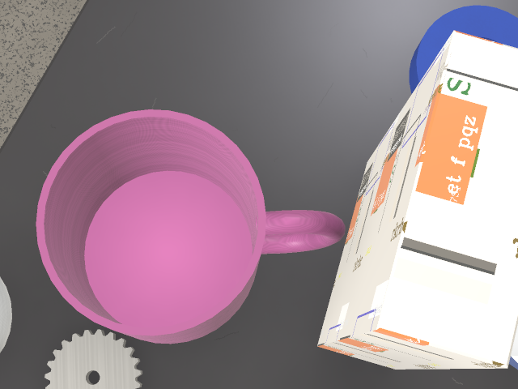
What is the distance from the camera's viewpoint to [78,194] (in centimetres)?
38.9

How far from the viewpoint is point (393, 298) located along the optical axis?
0.259 metres

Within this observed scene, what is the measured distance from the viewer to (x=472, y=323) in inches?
10.15

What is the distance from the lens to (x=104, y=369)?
0.419m

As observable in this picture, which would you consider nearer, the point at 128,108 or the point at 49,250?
the point at 49,250

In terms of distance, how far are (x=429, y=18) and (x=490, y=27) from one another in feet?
0.116

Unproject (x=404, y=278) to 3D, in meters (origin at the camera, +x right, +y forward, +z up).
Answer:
(0.043, 0.260, -0.025)

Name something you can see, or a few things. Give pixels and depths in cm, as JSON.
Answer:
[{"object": "box", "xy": [437, 224], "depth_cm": 26.3}]

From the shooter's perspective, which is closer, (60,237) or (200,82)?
(60,237)

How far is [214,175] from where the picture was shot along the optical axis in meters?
0.422

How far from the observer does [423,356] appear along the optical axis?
305 millimetres

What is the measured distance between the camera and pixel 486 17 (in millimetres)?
450

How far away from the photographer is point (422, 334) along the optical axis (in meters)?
0.257

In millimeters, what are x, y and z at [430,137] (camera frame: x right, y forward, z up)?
(53, 269, 17)

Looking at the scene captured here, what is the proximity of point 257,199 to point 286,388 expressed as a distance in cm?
12.6

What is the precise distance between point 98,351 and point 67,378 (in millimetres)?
19

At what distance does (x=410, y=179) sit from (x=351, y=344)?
9.5 centimetres

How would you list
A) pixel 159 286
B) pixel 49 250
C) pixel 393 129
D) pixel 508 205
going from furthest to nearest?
pixel 159 286, pixel 393 129, pixel 49 250, pixel 508 205
